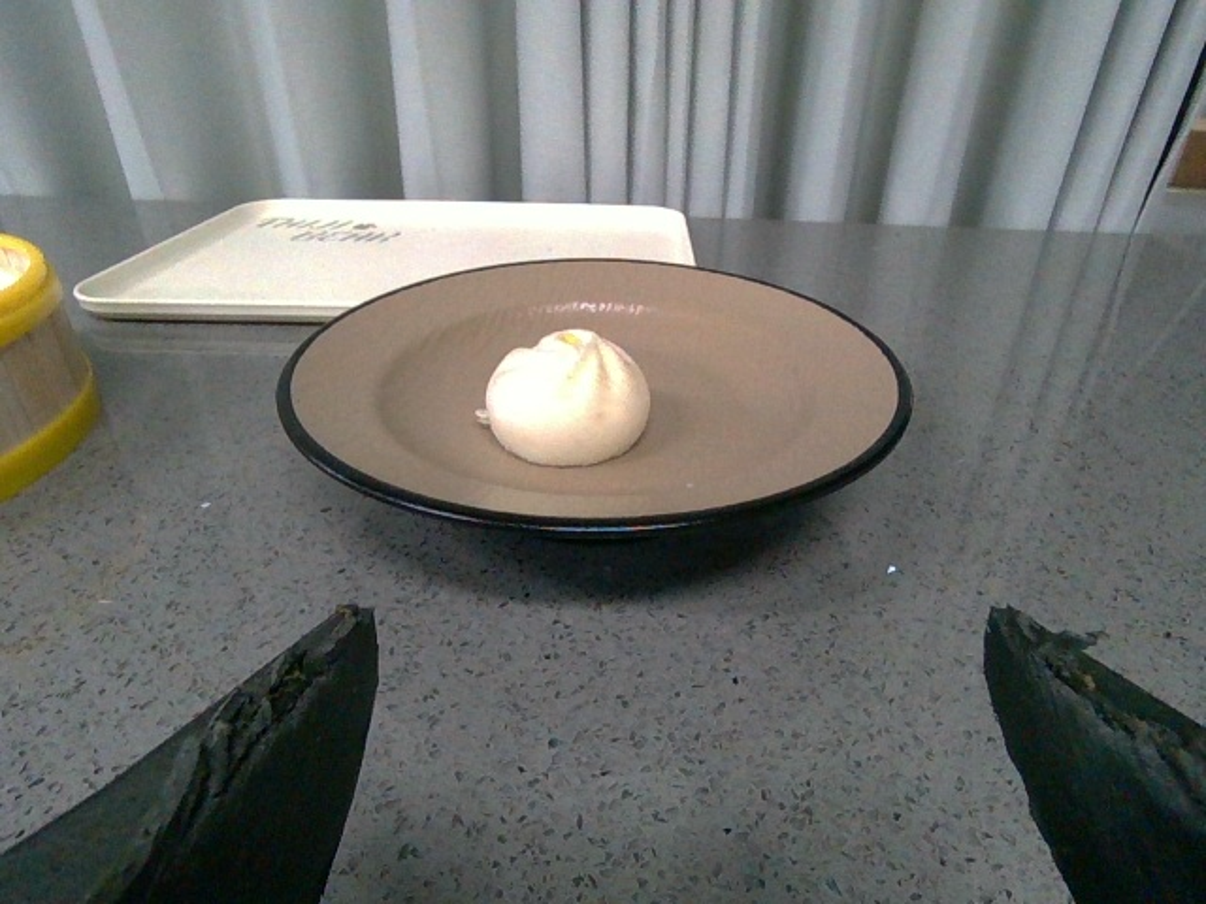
Q1. Find the true width of the bun. In cm, please.
A1. My estimate is 5.5 centimeters.

Q2. Estimate the distance from the camera to the plate. In cm, please.
A2. Somewhere near 28.3 centimeters.

Q3. Along the viewing direction, how far away is the tray (cm)?
A3. Looks like 56.7 centimeters.

